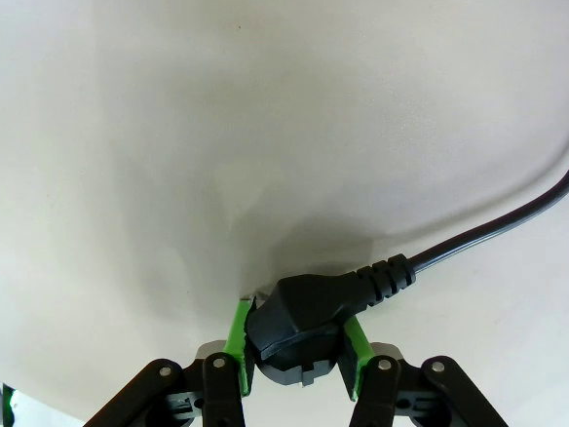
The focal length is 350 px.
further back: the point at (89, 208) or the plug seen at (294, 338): the point at (89, 208)
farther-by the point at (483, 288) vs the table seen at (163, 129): 3.4 centimeters
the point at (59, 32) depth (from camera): 10.0 centimeters
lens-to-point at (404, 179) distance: 12.8 centimeters
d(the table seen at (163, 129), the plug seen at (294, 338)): 8.6 centimeters
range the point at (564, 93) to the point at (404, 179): 8.4 centimeters
